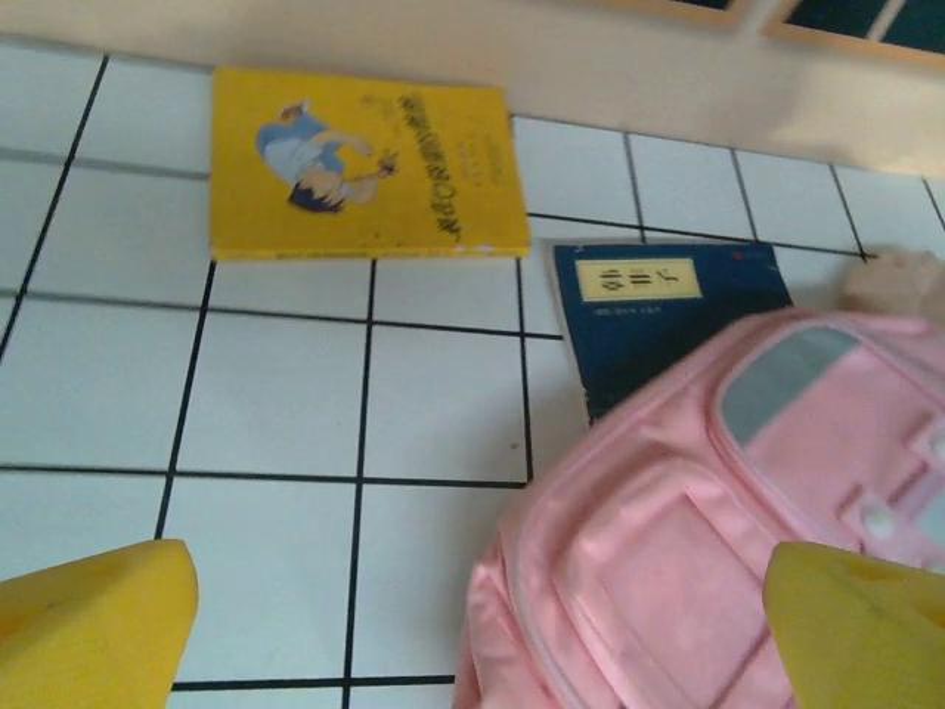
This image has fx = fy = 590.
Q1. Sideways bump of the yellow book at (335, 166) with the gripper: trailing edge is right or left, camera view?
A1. right

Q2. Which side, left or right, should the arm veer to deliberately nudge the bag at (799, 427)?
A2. right

